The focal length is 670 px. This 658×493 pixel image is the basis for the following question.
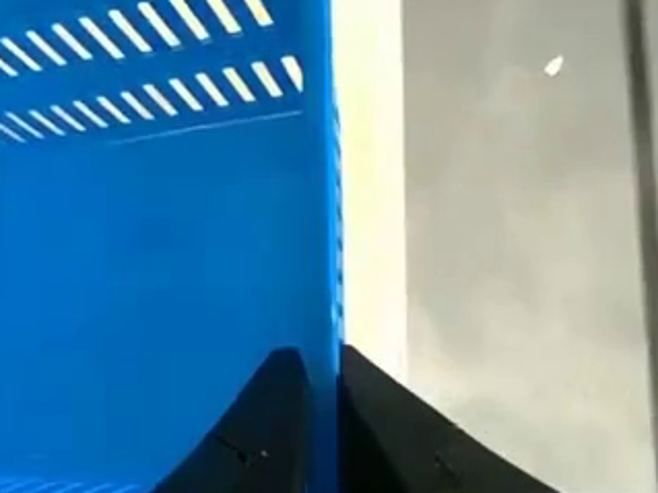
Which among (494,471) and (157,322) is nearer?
(494,471)

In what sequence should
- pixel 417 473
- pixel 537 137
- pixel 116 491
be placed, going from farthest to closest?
pixel 537 137
pixel 116 491
pixel 417 473

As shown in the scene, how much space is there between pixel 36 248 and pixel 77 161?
1.15 inches

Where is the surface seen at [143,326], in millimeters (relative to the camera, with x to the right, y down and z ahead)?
(-51, 22, 180)

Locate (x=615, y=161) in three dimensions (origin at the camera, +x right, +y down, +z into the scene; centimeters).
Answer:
(64.0, -19.0, 159.9)

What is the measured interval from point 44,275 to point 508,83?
56.84 inches

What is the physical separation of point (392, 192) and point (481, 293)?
110.0 cm

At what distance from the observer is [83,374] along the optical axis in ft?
0.593

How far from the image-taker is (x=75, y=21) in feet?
0.506

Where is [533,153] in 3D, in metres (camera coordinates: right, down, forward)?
(0.432, -0.199, 1.505)

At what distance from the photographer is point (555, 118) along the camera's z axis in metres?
1.548

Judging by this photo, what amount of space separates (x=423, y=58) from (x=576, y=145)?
1.339 ft

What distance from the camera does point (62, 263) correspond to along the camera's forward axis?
191 mm

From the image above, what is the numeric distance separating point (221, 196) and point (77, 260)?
48mm

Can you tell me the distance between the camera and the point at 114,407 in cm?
17.6

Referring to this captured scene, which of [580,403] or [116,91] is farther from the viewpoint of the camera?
[580,403]

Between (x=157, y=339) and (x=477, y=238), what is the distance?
127.6 centimetres

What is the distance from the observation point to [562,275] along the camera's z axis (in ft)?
4.859

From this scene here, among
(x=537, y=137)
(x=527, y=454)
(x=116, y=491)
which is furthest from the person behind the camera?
(x=537, y=137)

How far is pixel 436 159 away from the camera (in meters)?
1.398

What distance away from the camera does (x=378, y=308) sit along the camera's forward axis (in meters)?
0.319

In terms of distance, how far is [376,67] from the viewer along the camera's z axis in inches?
13.33

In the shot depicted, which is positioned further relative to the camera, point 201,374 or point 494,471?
point 201,374
